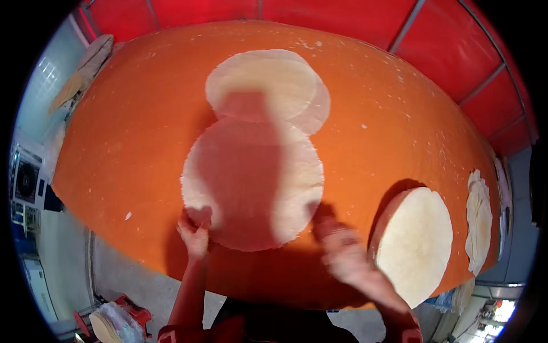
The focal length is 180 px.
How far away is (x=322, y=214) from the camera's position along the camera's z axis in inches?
16.98

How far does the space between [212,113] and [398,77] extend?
911 mm

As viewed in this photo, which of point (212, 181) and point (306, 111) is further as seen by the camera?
point (306, 111)

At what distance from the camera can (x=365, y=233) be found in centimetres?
42.7

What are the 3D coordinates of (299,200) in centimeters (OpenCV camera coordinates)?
(5.6, 4.0, 43.1)

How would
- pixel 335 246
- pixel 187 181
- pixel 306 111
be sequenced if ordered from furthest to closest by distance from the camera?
1. pixel 306 111
2. pixel 187 181
3. pixel 335 246

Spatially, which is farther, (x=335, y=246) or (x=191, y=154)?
(x=191, y=154)

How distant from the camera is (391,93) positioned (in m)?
0.568

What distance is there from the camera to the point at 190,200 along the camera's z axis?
16.33 inches

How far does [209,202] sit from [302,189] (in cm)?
23.7

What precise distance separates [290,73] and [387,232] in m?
0.579

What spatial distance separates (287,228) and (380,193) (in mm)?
300

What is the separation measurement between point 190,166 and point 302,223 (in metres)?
0.330

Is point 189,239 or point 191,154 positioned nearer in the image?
point 189,239

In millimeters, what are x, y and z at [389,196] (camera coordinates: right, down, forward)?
(341, 34, 454)

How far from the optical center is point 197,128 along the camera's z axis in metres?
0.458

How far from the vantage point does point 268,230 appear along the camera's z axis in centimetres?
41.1

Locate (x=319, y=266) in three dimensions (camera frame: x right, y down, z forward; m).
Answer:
(0.107, 0.206, 0.403)

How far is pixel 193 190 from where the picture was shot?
420 mm

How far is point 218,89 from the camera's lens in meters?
0.489

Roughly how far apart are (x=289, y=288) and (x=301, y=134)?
427 millimetres

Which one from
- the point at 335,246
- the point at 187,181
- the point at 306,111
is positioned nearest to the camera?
the point at 335,246

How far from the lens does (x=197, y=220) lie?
0.400 metres
